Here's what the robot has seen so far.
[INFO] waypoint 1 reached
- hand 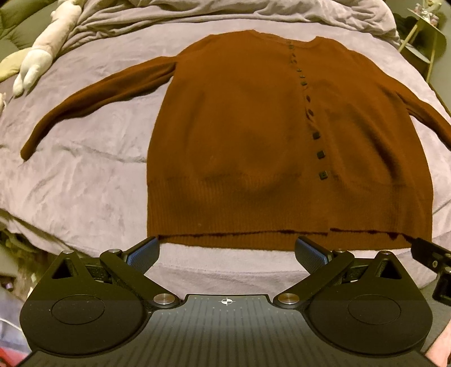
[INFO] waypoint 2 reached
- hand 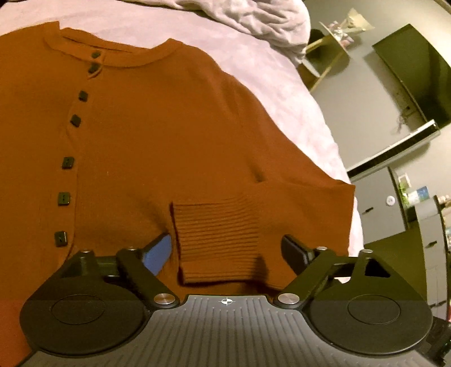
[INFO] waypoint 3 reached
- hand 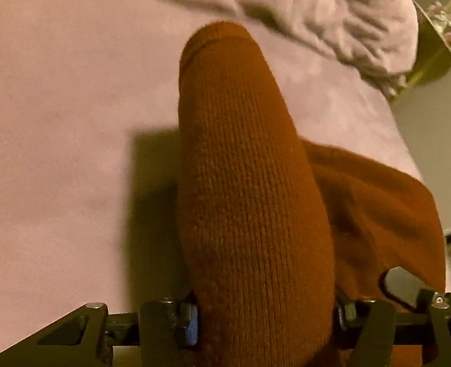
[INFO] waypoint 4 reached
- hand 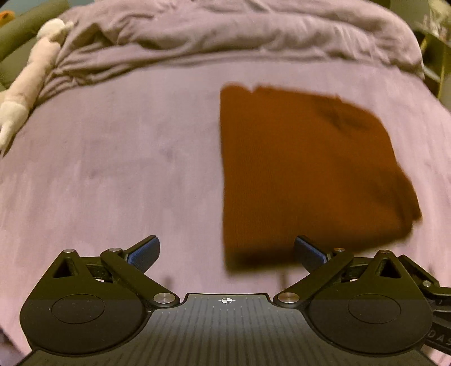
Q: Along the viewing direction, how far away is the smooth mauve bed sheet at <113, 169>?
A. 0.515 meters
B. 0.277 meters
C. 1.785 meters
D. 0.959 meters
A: B.
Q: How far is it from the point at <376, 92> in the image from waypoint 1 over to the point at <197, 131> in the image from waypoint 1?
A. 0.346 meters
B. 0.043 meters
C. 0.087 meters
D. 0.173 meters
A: A.
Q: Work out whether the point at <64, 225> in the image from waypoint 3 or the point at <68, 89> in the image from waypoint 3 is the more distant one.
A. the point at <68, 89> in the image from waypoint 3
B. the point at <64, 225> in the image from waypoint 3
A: A.
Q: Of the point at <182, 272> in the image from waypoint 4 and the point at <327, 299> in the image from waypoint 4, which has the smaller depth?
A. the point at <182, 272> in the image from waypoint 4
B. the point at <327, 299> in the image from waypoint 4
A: B.
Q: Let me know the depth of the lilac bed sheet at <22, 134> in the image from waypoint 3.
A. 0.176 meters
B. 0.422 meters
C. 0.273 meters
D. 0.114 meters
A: A.
